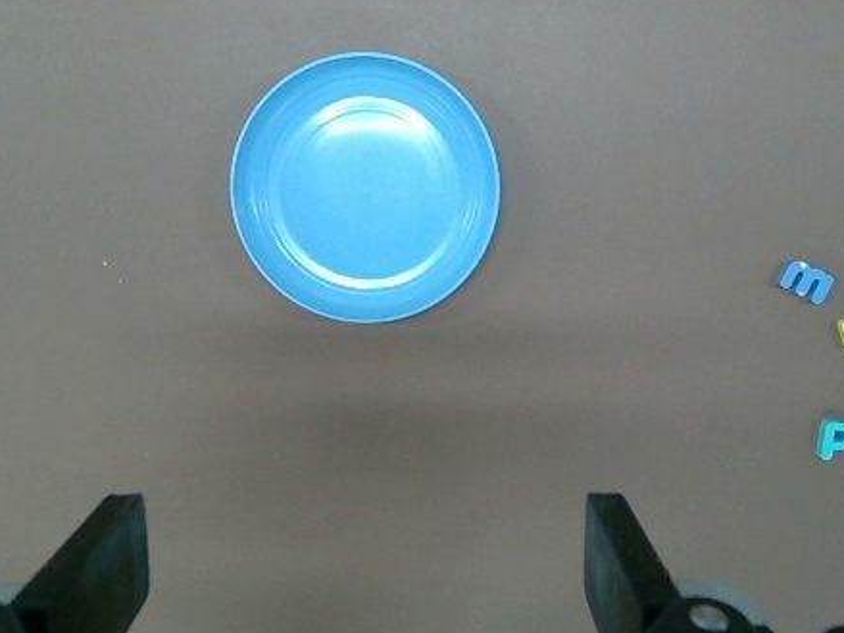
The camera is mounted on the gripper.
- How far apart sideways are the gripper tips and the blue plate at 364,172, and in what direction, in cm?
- It's 2.9 cm left.
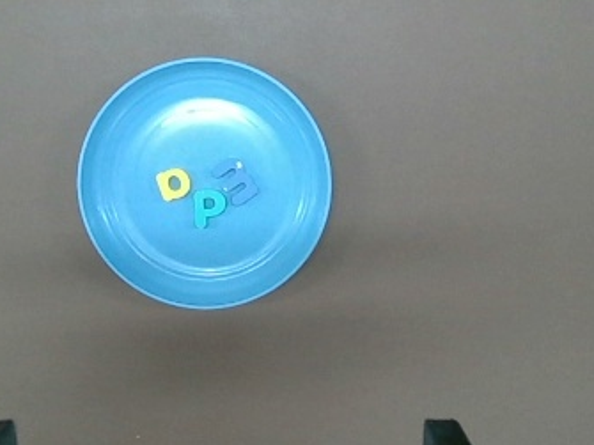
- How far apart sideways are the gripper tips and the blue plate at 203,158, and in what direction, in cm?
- It's 4.1 cm left.
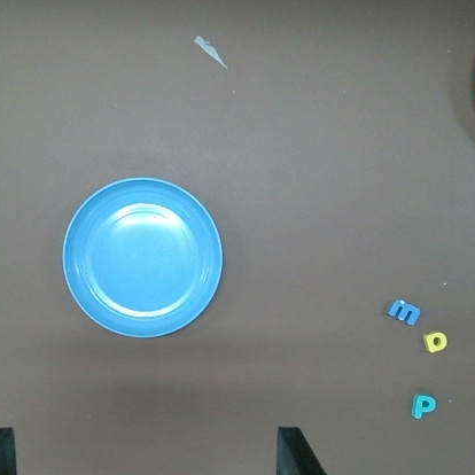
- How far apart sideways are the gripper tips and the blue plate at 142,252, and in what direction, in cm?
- It's 3.2 cm left.
